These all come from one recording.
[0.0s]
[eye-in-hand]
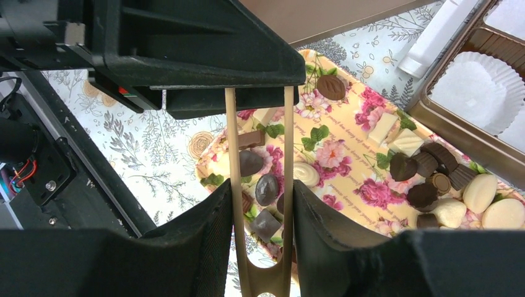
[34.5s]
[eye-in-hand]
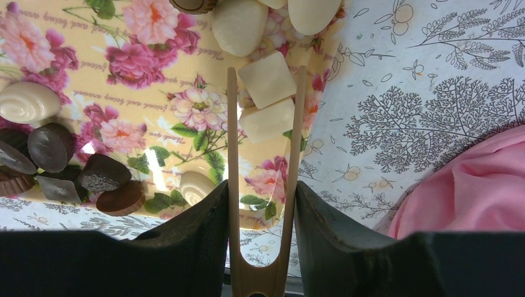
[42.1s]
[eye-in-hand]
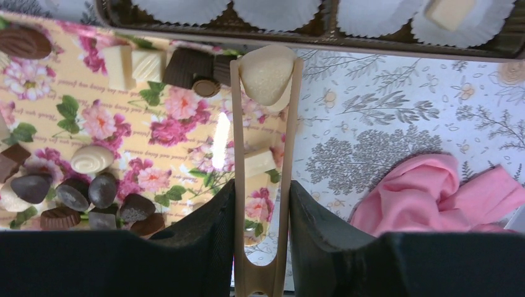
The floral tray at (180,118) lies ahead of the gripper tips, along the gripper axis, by 10.7 centimetres.
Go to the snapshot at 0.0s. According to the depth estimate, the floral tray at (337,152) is 30.5 centimetres from the camera.
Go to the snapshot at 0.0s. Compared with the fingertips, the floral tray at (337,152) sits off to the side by 8.3 centimetres to the right.
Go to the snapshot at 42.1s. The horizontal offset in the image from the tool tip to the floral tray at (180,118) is 8.0 centimetres to the left.
